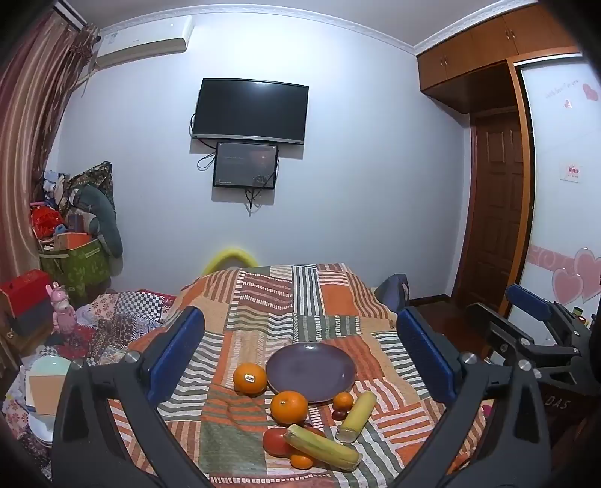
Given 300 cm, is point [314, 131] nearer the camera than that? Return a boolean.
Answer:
true
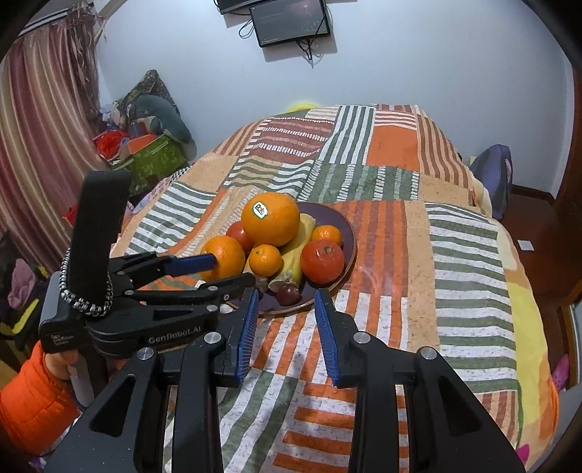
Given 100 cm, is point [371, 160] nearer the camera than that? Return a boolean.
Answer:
true
